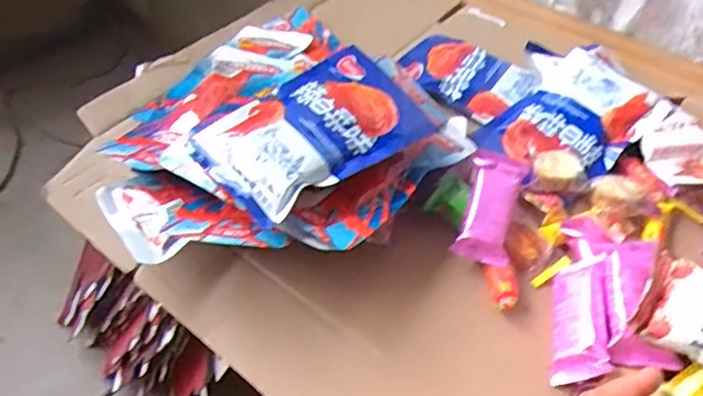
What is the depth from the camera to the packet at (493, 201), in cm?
44.7
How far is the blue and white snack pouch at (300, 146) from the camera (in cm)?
44.9
